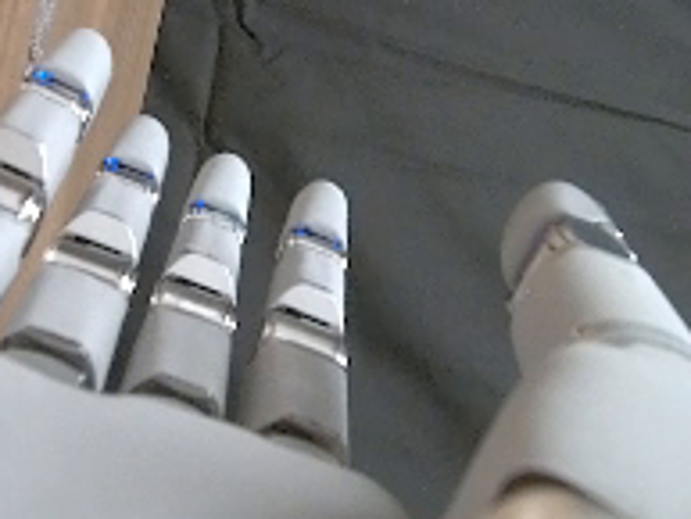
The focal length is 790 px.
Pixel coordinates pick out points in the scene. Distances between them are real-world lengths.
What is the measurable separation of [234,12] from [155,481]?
2.004 ft

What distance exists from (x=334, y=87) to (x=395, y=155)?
7.1cm

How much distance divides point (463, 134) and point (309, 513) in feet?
2.02

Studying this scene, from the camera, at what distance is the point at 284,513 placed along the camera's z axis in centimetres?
7.0

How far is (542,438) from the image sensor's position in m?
0.07

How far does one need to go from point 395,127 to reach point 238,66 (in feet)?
0.45

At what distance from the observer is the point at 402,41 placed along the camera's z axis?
67.1 cm

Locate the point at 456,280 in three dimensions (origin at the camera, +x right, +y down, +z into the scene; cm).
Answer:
(8.2, 1.4, 63.9)

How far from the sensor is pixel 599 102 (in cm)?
70.4

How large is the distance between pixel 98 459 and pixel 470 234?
1.950ft

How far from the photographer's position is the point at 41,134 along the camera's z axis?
0.397ft

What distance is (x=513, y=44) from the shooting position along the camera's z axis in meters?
0.70

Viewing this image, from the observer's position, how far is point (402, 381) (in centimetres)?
61.4

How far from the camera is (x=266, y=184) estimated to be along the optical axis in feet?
2.02

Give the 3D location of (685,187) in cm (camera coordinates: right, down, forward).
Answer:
(27.8, -5.8, 70.6)

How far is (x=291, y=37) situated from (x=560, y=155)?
0.786 ft

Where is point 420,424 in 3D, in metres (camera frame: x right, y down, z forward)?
(0.052, 0.112, 0.612)

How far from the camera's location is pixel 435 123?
661 millimetres
